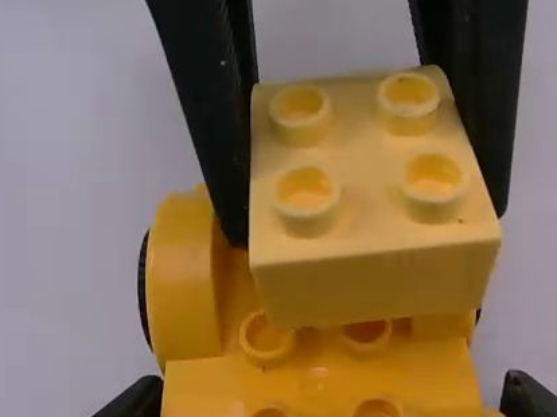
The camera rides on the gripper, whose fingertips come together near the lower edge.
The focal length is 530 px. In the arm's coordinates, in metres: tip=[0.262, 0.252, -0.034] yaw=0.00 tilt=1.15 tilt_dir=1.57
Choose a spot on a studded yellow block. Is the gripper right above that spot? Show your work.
Studded yellow block: at (374, 225)
Where the gripper would land: (333, 404)
Error right in the picture ≈ 0.006 m
Error up in the picture ≈ 0.010 m
Picture right, in the arm's axes = (cos(yaw), sin(yaw)) = (cos(0.00), sin(0.00)) = (1.000, 0.000)
Picture up, in the arm's axes = (-sin(yaw), cos(yaw)) = (0.000, 1.000)
Move = error right × picture right + error up × picture up = 0.006 × (1.000, 0.000) + 0.010 × (0.000, 1.000) = (0.006, 0.010) m
Goal = tip + move = (0.262, 0.252) + (0.006, 0.010) = (0.268, 0.262) m
Distance to move = √(0.006² + 0.010²) = 0.012 m
Lined up (within 0.02 m)? 0.012 < 0.02, so yes
